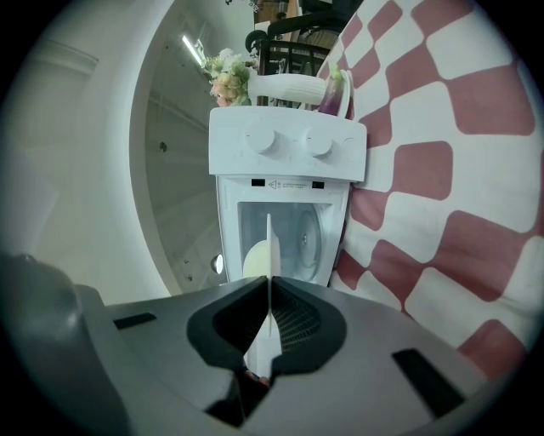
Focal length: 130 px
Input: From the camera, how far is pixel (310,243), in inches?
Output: About 13.6in
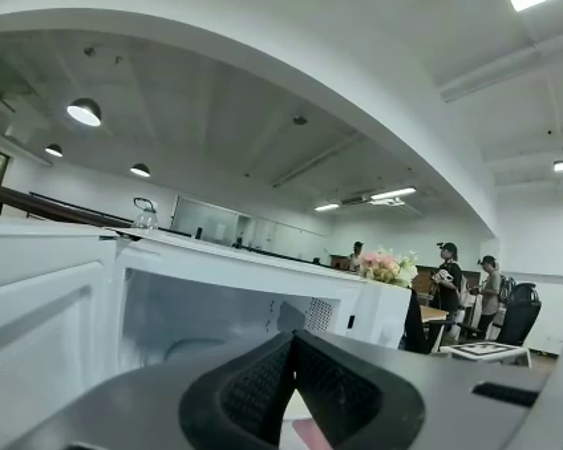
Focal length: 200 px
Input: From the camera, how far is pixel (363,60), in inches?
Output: About 53.6in
